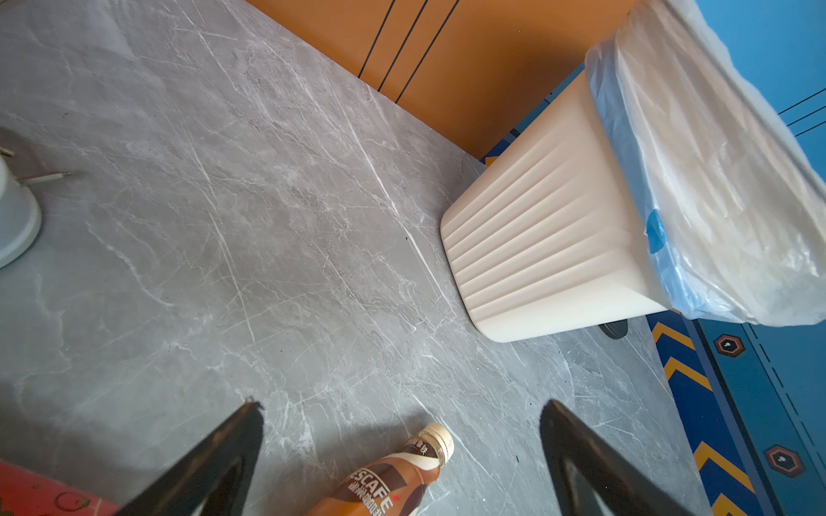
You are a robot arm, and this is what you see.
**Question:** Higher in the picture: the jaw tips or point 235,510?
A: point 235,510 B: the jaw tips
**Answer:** B

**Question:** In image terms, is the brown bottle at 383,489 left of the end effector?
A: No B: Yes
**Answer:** B

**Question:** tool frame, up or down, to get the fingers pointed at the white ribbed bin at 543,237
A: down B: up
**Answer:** A

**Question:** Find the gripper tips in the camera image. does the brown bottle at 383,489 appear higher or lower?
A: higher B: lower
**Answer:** B

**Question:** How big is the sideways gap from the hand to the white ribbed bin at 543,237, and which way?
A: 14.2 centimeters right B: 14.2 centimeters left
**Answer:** A

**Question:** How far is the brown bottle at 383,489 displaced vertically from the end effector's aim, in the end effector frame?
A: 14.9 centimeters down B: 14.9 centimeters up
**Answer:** A

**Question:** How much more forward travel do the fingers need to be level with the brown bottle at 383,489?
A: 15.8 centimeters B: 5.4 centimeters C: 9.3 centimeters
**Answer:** B

